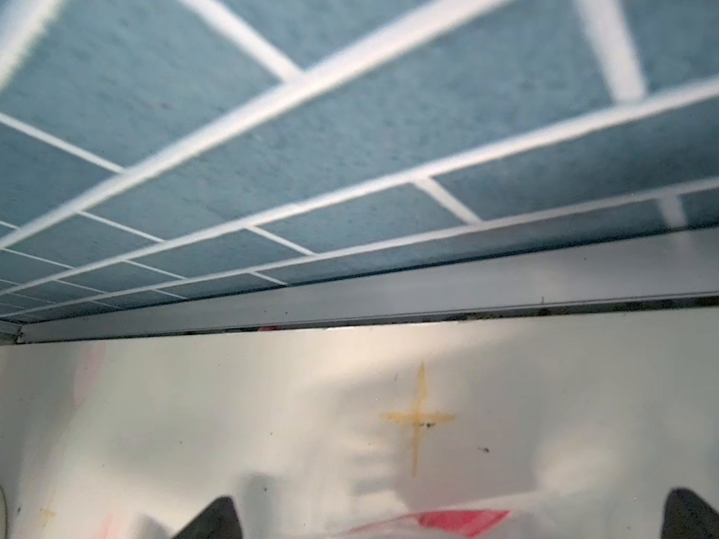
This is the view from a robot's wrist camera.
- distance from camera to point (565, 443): 11.9 cm
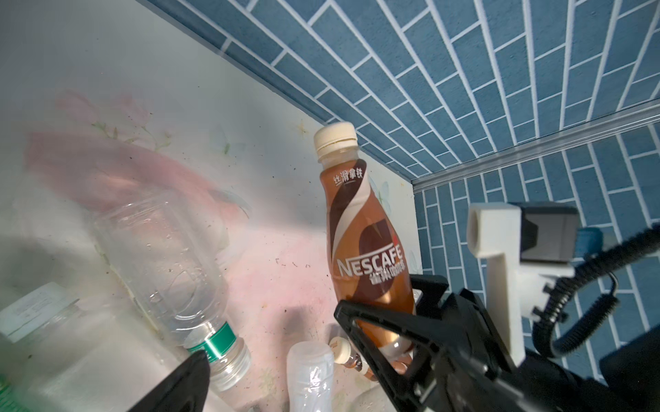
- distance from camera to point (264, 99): 34.3 cm
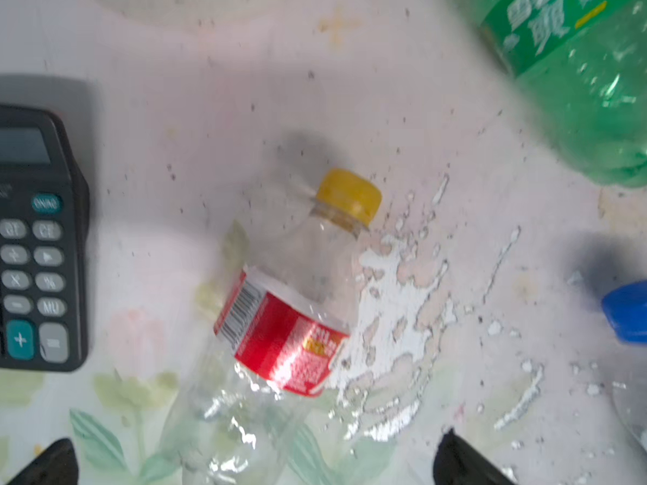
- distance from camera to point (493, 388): 22.5 cm
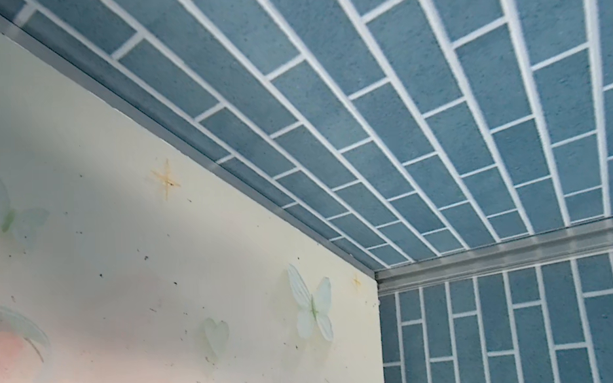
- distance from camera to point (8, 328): 22.5 cm
